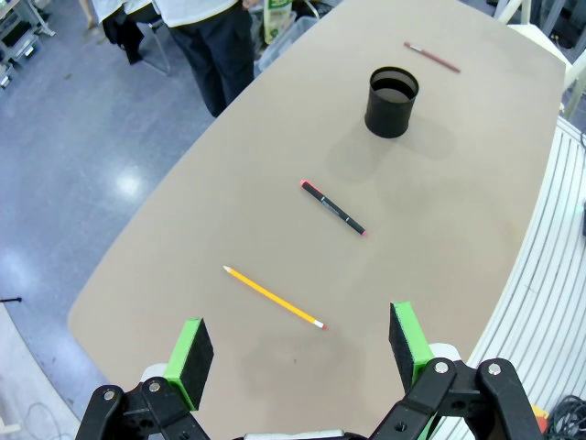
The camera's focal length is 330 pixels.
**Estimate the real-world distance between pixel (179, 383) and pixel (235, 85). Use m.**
Straight line: 1.349 meters.

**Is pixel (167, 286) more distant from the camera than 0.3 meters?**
yes

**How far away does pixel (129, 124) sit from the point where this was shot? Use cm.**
It's 188.3 centimeters away.

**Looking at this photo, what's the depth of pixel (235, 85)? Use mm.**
I'd say 1278 millimeters.

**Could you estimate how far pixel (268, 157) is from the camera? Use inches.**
Maybe 22.8 inches.

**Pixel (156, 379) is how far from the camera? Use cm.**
I'd say 10.2 centimeters.

